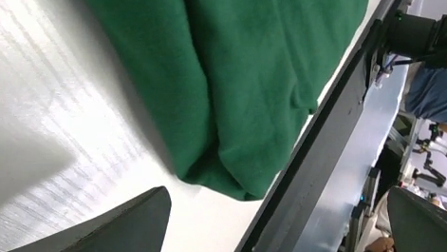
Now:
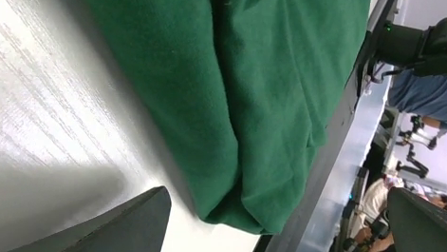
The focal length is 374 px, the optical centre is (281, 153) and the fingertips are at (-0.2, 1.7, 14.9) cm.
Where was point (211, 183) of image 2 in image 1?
[181, 127]
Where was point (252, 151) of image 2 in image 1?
[222, 90]
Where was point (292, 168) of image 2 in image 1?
[273, 123]
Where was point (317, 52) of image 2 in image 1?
[306, 8]
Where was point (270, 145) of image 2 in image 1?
[244, 88]
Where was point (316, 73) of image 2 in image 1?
[305, 30]
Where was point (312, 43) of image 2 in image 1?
out of view
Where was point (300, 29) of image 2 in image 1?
out of view
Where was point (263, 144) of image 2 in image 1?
[234, 82]
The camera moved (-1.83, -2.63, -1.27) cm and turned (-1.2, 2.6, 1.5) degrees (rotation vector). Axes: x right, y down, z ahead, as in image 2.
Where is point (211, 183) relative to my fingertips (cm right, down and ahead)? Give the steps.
Same point in image 1: (181, 127)
Lens distortion: small
Without the rotation = (181, 127) rotated by (1.2, -2.6, -1.5) degrees = (162, 122)
Parallax in y = 122 - 183 = -61 px
Pixels from centre = 122 - 153 = -31 px
Depth = (focal length · move down - pixels from centre · move ahead) / parallax = (374 · (-2.63) - (-31) · (-1.27)) / (-61) = (-983.62 - 39.37) / (-61) = -1022.99 / (-61) = 16.8 cm
Right of the camera = (x - centre x) · depth / focal length = (211 - 281) · 16.8 / 374 = -3.1 cm
Down from the camera = (y - centre y) · depth / focal length = (183 - 153) · 16.8 / 374 = 1.3 cm
From the fingertips = (right, down, depth) - fingertips = (-3.1, 1.3, 16.8) - (-0.2, 1.7, 14.9) = (-2.9, -0.4, 1.9) cm
Between the fingers? maybe
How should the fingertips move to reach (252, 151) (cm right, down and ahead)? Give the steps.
Same point in image 1: (222, 90)
Lens distortion: small
Without the rotation = (222, 90) rotated by (1.2, -2.6, -1.5) degrees = (202, 83)
Parallax in y = 83 - 151 = -68 px
Pixels from centre = 83 - 153 = -70 px
Depth = (focal length · move down - pixels from centre · move ahead) / parallax = (374 · (-2.63) - (-70) · (-1.27)) / (-68) = (-983.62 - 88.9) / (-68) = -1072.52 / (-68) = 15.8 cm
Right of the camera = (x - centre x) · depth / focal length = (252 - 281) · 15.8 / 374 = -1.2 cm
Down from the camera = (y - centre y) · depth / focal length = (151 - 153) · 15.8 / 374 = -0.1 cm
From the fingertips = (right, down, depth) - fingertips = (-1.2, -0.1, 15.8) - (-0.2, 1.7, 14.9) = (-1.0, -1.8, 0.9) cm
Between the fingers? no
